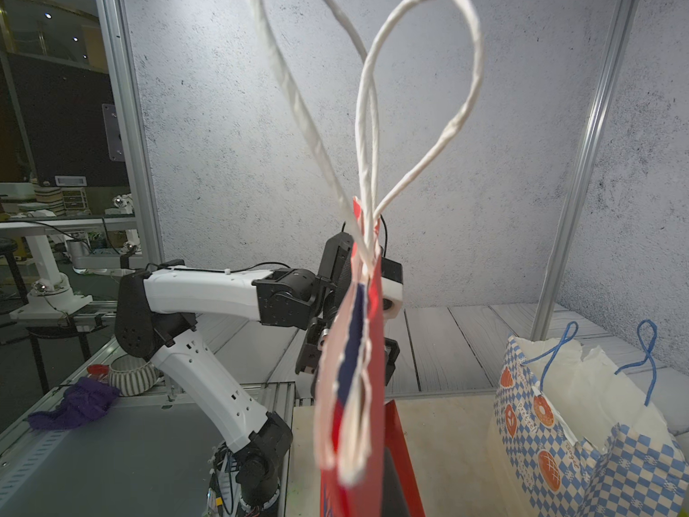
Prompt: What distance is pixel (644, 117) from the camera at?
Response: It's about 585 millimetres away.

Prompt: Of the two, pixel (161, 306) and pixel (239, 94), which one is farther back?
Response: Pixel (239, 94), I'd say.

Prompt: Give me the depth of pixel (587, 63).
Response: It's about 647 millimetres away.

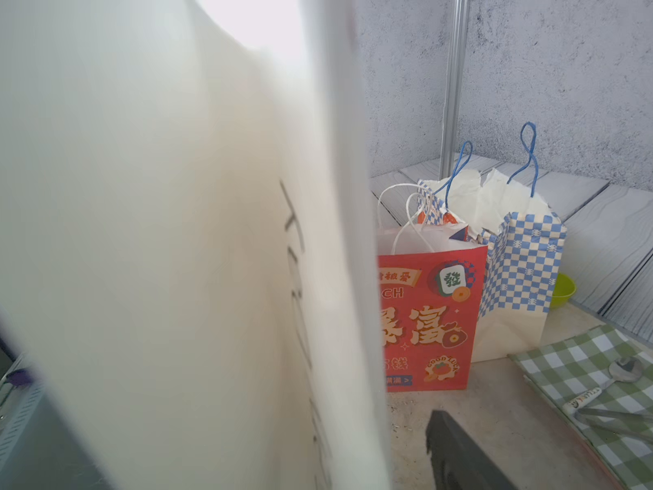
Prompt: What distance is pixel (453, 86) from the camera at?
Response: It's about 769 millimetres away.

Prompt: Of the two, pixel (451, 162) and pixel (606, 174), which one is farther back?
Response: Pixel (451, 162), I'd say.

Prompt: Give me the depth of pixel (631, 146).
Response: It's about 491 millimetres away.

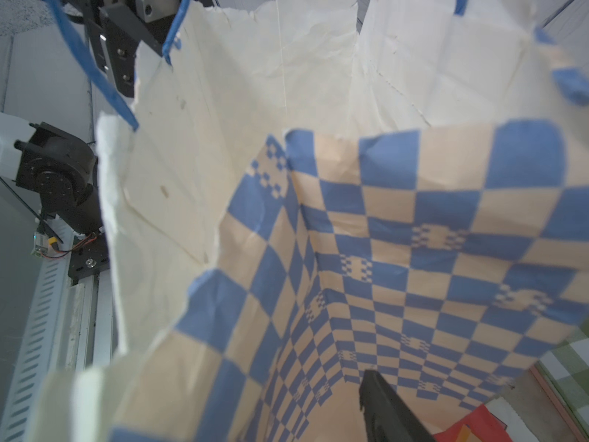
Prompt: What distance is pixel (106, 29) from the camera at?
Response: It's about 187 millimetres away.

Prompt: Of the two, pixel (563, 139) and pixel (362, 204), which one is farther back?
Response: Pixel (362, 204), I'd say.

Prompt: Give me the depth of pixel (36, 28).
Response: It's about 445 millimetres away.

